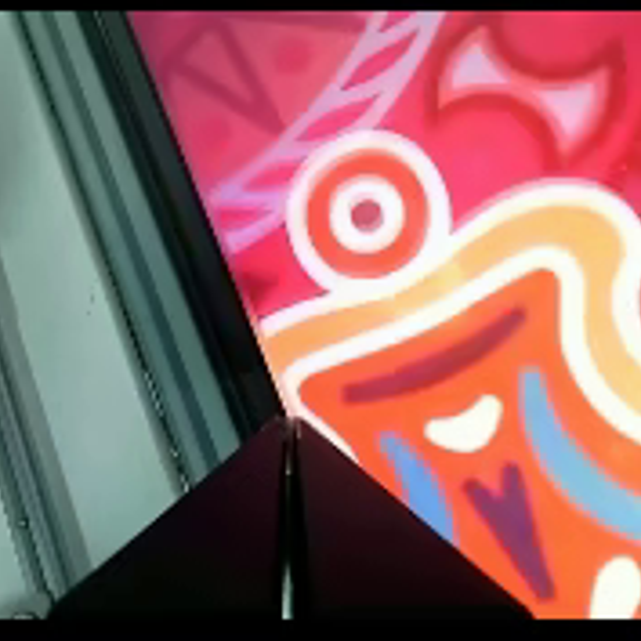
Taking depth into account, the spot at (x=577, y=566) and the spot at (x=436, y=331) are 5.2 inches apart.
The range from the camera to the spot at (x=574, y=298) is 16.1 inches.
Between the spot at (x=204, y=124) and the spot at (x=436, y=331), the more distant from the lens is the spot at (x=204, y=124).
Looking at the spot at (x=124, y=407) and the spot at (x=577, y=566), the one further back is the spot at (x=124, y=407).
The spot at (x=139, y=74) lies at roughly 20.8 inches from the camera.
The range from the camera to the spot at (x=356, y=186) is 18.2 inches.
